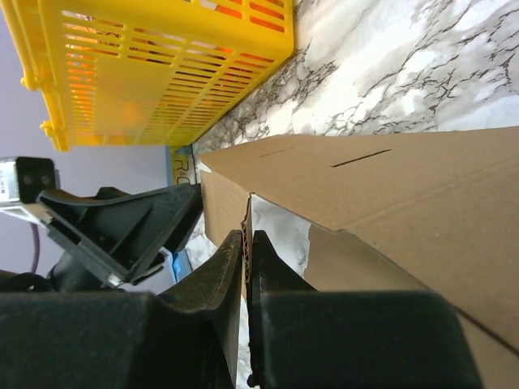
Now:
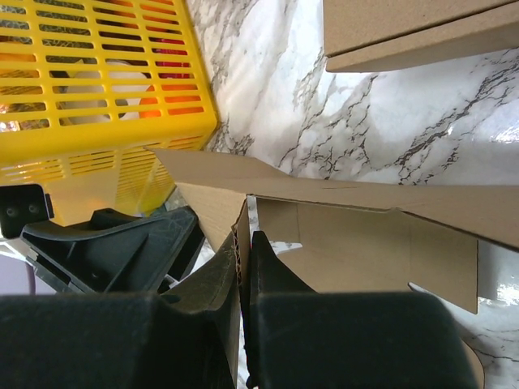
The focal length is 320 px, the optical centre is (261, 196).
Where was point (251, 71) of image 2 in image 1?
out of view
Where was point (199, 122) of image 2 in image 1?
[275, 43]
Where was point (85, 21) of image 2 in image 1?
out of view
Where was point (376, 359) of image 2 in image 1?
on the gripper
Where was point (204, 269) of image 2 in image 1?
on the gripper
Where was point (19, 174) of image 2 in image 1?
[77, 30]
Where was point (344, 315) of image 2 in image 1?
on the gripper
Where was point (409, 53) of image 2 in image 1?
out of view
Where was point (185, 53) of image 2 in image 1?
out of view
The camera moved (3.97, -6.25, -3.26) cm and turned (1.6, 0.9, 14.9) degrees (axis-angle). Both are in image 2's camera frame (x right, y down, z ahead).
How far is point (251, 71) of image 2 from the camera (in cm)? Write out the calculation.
Match in image 1: out of view, so can't triangulate
Depth by eye ~ 29.4 cm
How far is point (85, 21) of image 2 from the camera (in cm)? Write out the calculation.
Match in image 1: out of view, so can't triangulate
Depth by eye ~ 31.2 cm
